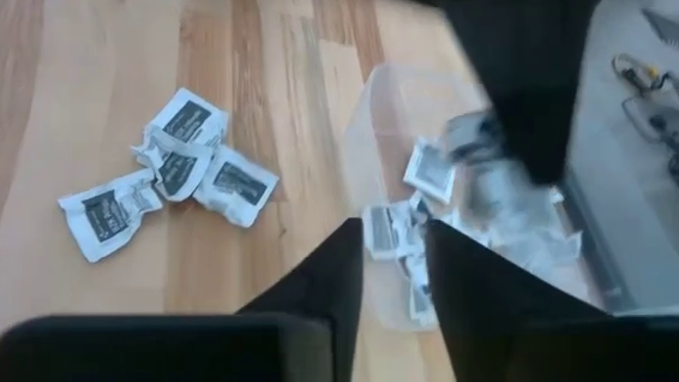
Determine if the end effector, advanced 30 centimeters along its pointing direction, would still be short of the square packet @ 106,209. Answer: No
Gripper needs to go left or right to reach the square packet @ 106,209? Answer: left
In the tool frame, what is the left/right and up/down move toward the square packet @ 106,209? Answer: Left: 16.8 centimeters and down: 5.4 centimeters
